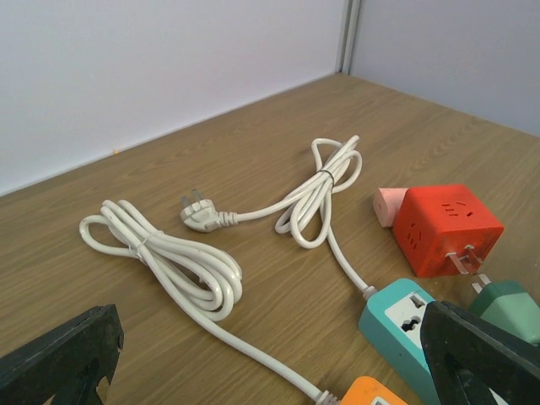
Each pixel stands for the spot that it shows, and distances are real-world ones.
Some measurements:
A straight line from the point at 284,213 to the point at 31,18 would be thirty-three centimetres long.
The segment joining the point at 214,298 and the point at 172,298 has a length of four centimetres.
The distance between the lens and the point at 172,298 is twenty-six centimetres.
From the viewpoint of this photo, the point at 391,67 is sixty-seven centimetres away.
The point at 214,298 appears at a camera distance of twenty-five centimetres.
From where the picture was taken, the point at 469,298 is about twenty-eight centimetres away.
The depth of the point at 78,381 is eight centimetres.
